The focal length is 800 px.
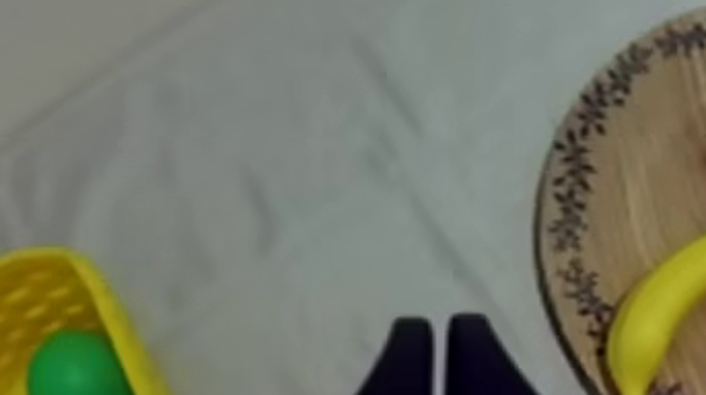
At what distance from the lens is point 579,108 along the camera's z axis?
0.50 metres

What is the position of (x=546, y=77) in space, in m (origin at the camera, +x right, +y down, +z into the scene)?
(0.129, -0.080, 0.519)

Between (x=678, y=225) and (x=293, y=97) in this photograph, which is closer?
(x=678, y=225)

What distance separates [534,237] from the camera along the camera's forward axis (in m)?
0.48

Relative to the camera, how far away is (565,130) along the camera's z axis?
0.49m

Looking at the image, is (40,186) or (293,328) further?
(40,186)

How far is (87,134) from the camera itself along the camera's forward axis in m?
0.61

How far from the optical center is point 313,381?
1.599 feet

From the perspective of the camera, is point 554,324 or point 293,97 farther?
point 293,97

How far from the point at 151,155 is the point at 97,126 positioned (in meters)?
0.05

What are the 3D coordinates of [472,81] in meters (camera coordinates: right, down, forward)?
(0.081, -0.079, 0.535)

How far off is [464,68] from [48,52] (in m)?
0.31

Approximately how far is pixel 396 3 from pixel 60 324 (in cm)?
32.8

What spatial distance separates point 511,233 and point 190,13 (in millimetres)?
292

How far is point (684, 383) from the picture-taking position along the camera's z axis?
40.7 cm

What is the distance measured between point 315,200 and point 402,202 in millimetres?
60

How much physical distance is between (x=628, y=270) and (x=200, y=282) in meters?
0.28

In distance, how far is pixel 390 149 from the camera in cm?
53.4

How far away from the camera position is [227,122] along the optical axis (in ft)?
1.91

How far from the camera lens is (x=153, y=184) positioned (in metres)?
0.58

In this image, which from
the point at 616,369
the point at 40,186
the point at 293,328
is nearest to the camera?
the point at 616,369

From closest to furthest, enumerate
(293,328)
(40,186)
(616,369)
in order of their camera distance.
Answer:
(616,369) → (293,328) → (40,186)

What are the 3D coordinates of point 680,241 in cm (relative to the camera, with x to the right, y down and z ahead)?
(19.2, 2.8, 44.1)
